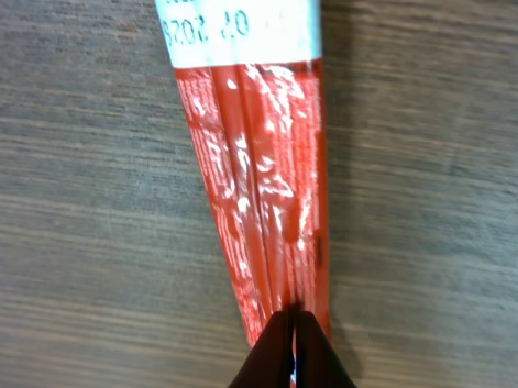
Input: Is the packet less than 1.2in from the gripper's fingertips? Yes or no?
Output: no
